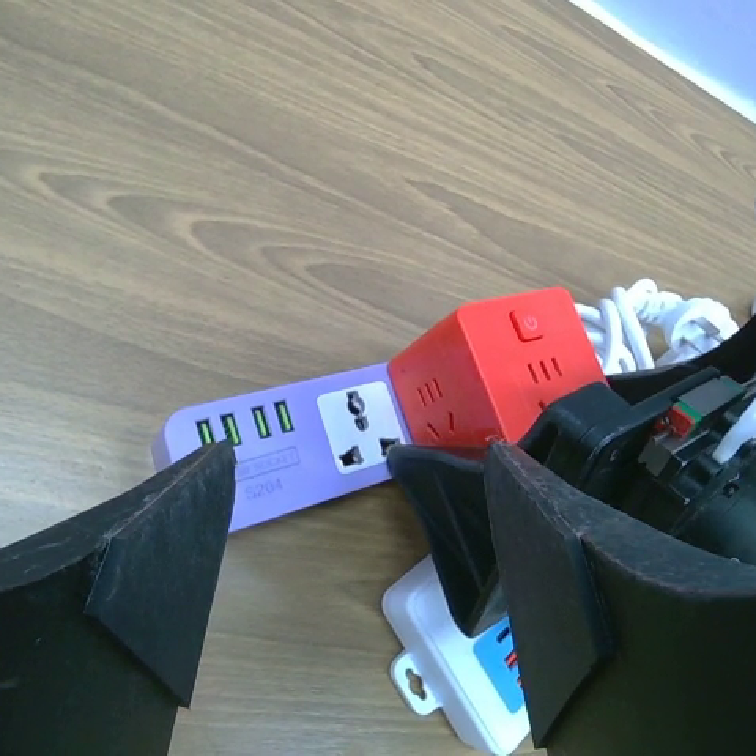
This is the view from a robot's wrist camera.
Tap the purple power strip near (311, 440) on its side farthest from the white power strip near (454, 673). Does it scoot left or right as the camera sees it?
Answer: right
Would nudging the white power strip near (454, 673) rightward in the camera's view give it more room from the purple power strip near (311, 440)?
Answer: yes
